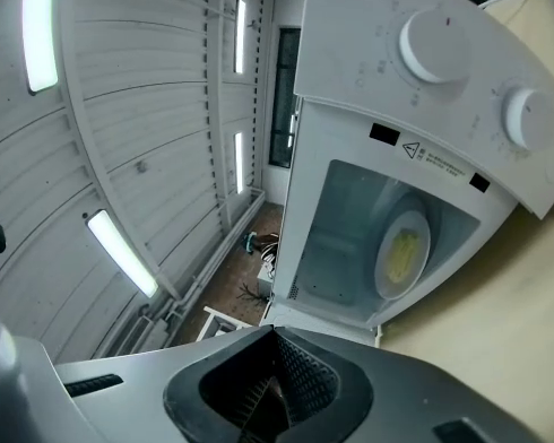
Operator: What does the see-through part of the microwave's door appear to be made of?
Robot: Glass or clear plastic
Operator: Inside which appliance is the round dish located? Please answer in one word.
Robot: Microwave
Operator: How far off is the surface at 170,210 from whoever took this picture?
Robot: 2.21 m
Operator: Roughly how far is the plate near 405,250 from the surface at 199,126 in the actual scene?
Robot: 3.02 m
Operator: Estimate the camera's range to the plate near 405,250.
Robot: 0.24 m
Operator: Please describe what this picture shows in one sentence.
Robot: A wide-angle, tilted view shows a white microwave holding a round dish with yellowish food, with a dark gripper in the foreground and a pale panelled surface with bright strip lights to the left.
